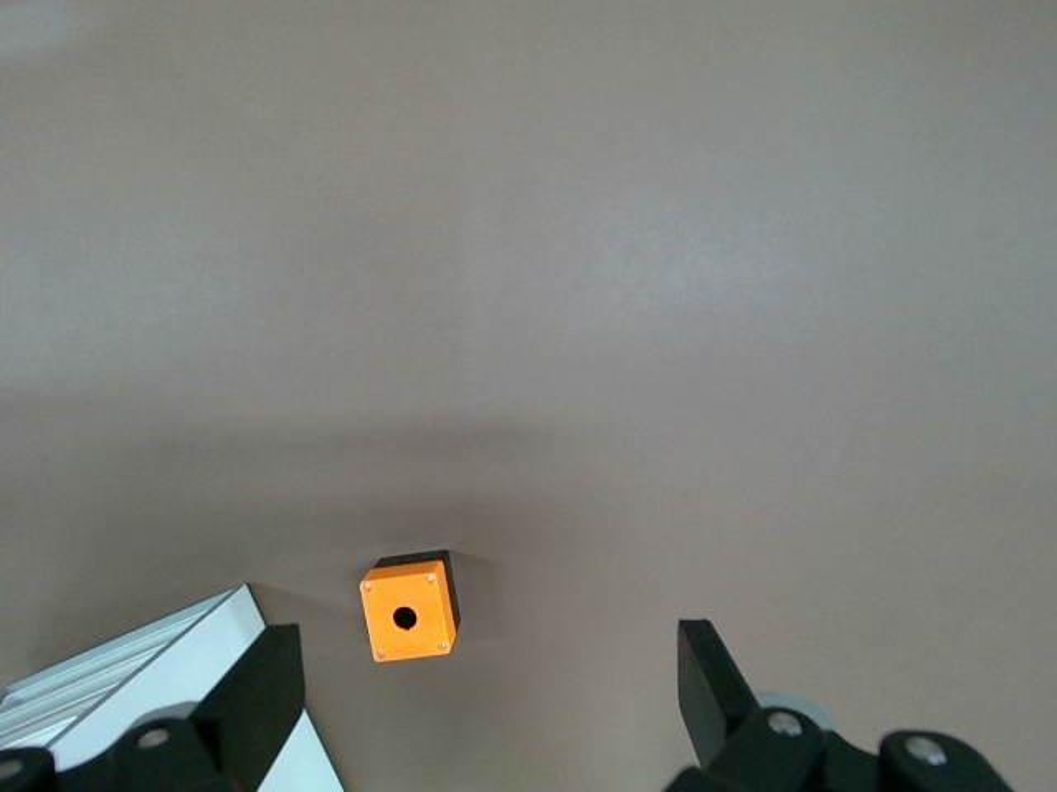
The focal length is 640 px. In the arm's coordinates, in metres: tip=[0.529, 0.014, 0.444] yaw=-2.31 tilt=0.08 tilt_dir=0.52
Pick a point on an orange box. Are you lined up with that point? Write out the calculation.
Orange box: pixel (408, 589)
Where the gripper would land: (554, 417)
Gap right in the image ≈ -0.131 m
Gap up in the image ≈ -0.149 m
Image right, in the arm's axes = (cos(yaw), sin(yaw)) = (cos(-2.31), sin(-2.31)) = (-0.674, -0.739)
Image up, in the arm's axes = (-sin(yaw), cos(yaw)) = (0.739, -0.674)
Move = gap right × image right + gap up × image up = -0.131 × (-0.674, -0.739) + (-0.149) × (0.739, -0.674) = (-0.022, 0.197) m
Target = tip + move = (0.529, 0.014) + (-0.022, 0.197) = (0.507, 0.211) m
Length of the move = √((-0.022)² + 0.197²) = 0.198 m
Lined up (within 0.02 m)? 0.198 ≥ 0.02, so no
